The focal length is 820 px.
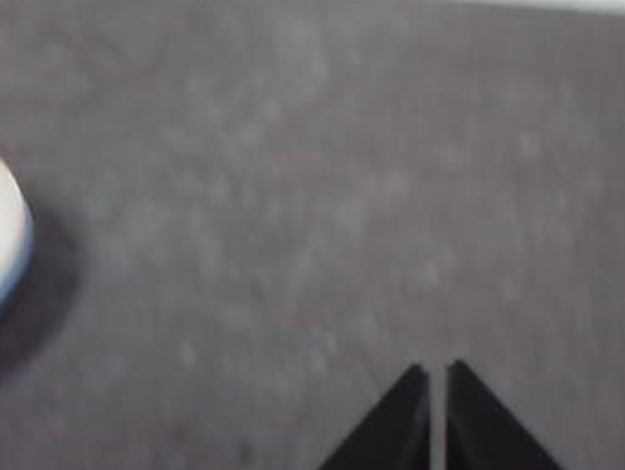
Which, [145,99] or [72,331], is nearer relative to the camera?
[72,331]

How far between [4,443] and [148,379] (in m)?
0.05

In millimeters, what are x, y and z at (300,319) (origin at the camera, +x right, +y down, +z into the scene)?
(-4, 33, 334)

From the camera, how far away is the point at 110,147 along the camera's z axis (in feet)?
1.53

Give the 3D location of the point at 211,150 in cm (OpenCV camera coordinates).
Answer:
(-5.4, -4.6, 45.8)

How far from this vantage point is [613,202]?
397 mm

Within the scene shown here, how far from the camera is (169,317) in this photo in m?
0.34

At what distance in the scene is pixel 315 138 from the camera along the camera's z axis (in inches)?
18.39

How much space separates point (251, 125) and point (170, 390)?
0.702 ft

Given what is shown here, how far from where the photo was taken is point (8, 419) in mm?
300

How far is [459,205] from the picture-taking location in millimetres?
402

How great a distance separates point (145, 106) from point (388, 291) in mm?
232

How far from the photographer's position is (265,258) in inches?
14.63

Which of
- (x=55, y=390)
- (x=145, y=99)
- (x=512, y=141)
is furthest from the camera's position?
(x=145, y=99)

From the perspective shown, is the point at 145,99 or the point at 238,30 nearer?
the point at 145,99

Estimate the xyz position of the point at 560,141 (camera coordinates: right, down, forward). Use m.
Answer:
(0.140, -0.053, 0.454)

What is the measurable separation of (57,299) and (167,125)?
16.0cm

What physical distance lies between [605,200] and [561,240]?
0.152ft

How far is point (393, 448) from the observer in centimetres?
9.5

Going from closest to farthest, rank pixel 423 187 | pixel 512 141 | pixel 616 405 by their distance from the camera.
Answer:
1. pixel 616 405
2. pixel 423 187
3. pixel 512 141

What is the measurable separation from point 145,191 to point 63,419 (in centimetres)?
15.2

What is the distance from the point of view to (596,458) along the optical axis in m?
0.27

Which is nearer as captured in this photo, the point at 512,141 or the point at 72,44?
the point at 512,141
